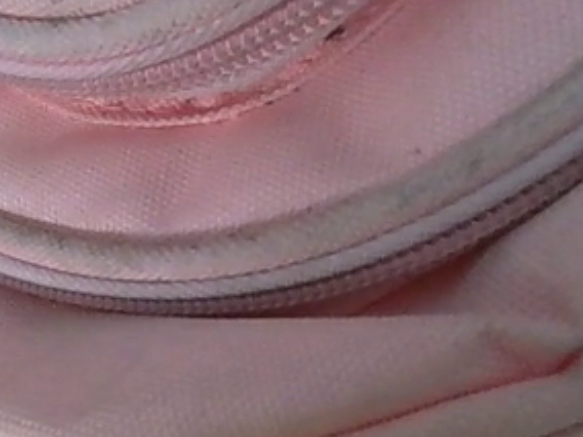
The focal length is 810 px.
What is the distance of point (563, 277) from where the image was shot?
0.128m

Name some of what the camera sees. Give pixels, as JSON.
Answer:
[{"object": "bag", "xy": [175, 191]}]

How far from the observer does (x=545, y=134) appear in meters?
0.123

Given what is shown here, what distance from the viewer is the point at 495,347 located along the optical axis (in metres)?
0.128

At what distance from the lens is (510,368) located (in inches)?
5.10

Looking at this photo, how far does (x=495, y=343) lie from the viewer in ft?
0.421

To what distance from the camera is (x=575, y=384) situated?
12.9 centimetres

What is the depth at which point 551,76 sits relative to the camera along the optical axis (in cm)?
12.2
